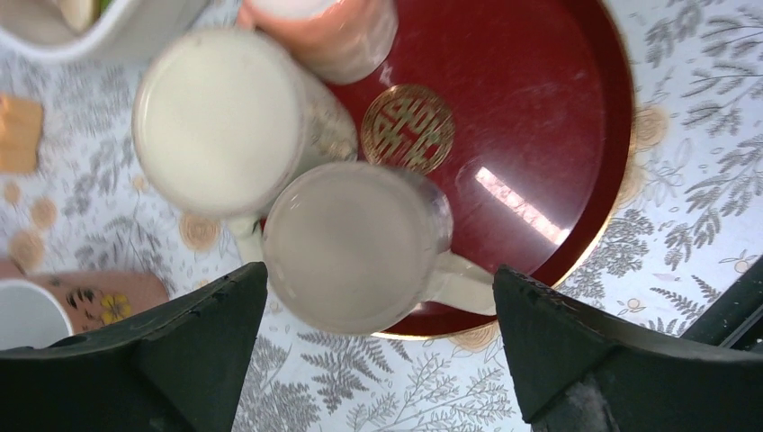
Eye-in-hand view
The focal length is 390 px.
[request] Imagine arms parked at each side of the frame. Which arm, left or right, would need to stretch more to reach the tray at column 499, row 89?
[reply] left
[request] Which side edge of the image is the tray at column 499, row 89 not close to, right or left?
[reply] left
